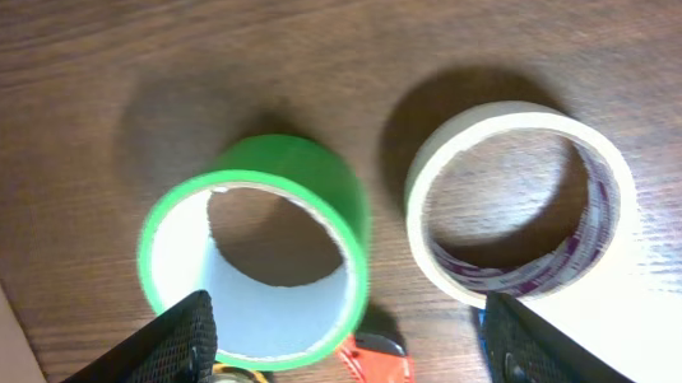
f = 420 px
If the white tape roll located at 547,275 is tapped gently on its right side as the camera sees it, so it shifts a bit, are the green tape roll located at 283,325 and the white tape roll located at 547,275 closer together or further apart afterwards? Closer together
Which way does the white tape roll located at 547,275 slide in the picture if it's pulled away from the green tape roll located at 283,325, right or left? Right
